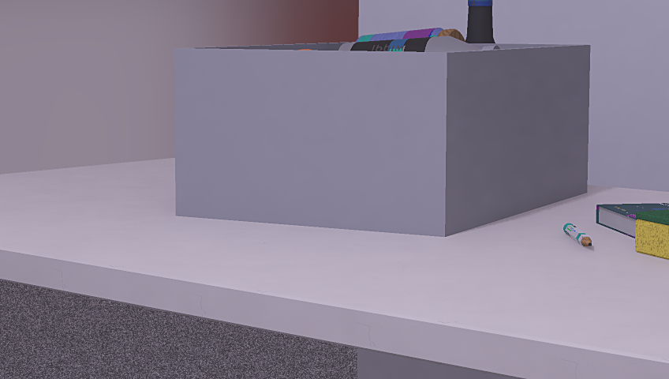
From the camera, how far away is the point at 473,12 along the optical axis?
1835 millimetres

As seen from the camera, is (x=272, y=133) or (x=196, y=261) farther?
(x=272, y=133)

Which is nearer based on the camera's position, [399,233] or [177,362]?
[399,233]

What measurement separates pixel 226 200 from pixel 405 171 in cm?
20.1

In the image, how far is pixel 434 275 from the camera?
1204 mm

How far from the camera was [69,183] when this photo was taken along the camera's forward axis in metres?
1.842

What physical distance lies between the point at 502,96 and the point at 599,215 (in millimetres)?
151

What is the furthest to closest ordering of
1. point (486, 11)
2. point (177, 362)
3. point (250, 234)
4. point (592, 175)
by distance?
1. point (177, 362)
2. point (592, 175)
3. point (486, 11)
4. point (250, 234)

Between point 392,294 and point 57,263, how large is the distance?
0.325 meters

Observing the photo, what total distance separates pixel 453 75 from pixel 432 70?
21mm

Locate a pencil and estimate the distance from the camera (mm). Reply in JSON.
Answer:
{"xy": [577, 234], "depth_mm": 1371}

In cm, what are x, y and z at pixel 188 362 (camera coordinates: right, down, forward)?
(-43.5, 51.8, 455.8)

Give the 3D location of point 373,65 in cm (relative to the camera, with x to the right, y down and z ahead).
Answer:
(3.7, -11.6, 142.9)

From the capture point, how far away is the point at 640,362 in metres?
0.928

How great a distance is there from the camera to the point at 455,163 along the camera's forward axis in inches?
56.04

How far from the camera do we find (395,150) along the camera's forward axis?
1.427m

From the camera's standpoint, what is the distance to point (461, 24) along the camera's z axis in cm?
233.4

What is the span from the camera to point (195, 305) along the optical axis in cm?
118.5
